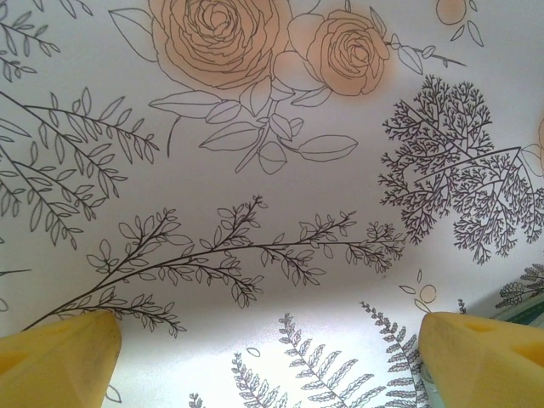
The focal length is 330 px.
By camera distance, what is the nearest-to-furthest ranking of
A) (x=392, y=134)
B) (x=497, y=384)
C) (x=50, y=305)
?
(x=497, y=384) < (x=50, y=305) < (x=392, y=134)

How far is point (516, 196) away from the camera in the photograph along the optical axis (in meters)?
0.13

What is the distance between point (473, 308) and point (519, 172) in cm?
5.7

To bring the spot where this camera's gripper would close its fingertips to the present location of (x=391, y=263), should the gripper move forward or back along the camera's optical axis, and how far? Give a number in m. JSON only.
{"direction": "forward", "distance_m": 0.024}

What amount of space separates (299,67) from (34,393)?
101 mm

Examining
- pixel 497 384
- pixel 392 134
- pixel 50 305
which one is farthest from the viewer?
pixel 392 134

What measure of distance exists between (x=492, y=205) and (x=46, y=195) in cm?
15.1

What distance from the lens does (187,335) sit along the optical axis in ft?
0.33

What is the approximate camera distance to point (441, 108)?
117 millimetres

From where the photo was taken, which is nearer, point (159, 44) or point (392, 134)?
point (159, 44)

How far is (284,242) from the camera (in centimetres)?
10.6

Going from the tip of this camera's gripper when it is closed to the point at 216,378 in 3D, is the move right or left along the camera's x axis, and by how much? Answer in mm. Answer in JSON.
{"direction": "left", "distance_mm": 21}

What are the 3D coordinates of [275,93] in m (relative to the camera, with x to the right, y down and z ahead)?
(0.000, -0.034, 0.100)

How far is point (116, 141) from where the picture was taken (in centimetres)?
9.0

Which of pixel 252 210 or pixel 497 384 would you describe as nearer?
pixel 497 384

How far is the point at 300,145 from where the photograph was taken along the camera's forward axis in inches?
4.10

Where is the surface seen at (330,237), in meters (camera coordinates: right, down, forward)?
(0.018, 0.011, 0.110)

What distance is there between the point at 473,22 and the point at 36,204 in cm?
15.1

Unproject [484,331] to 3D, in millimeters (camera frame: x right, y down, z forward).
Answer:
(48, 29, 75)

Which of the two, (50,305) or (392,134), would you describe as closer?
(50,305)

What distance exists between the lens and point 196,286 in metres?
0.10

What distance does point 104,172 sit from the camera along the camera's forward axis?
9.0 cm

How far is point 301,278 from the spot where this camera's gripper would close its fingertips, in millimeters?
20

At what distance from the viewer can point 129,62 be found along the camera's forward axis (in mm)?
89

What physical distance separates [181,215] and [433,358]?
8.1 centimetres

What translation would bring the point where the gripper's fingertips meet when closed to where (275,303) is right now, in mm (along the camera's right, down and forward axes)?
(-2, -2, 14)

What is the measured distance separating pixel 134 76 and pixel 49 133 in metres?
0.03
